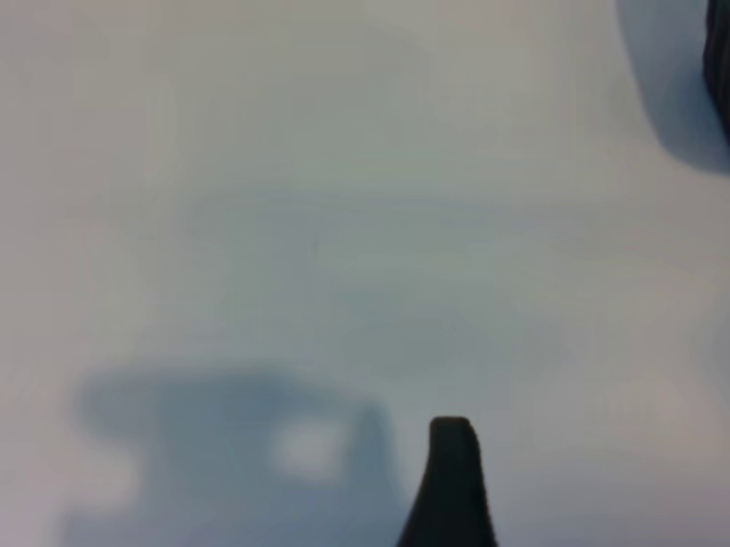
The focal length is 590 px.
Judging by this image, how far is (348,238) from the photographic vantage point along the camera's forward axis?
0.371 meters

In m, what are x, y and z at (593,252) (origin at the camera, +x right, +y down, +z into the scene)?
(0.140, -0.004, 0.375)

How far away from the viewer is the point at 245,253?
366 mm

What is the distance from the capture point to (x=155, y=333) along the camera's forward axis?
1.139 feet

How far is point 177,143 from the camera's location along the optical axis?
1.286ft

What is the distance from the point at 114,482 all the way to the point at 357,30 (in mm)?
335

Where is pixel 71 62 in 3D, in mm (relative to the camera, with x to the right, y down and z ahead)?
(-208, -136, 410)

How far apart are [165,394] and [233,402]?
0.126 feet

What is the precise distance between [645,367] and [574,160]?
0.465 feet

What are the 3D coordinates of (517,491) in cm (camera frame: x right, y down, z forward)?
(7.9, 12.8, 32.4)

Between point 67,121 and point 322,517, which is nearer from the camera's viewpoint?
point 322,517

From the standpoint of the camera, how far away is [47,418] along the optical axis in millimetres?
328

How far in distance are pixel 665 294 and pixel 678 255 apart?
0.029 m

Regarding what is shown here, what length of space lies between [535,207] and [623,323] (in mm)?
89

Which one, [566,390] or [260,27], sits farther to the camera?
[260,27]

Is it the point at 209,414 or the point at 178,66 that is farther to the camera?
the point at 178,66

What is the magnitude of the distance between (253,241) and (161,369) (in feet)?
0.305

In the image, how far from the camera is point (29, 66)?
1.335 ft

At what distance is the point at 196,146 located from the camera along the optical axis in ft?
1.285

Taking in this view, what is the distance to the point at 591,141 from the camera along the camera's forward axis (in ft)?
1.328

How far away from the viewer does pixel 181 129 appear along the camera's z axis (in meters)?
0.396
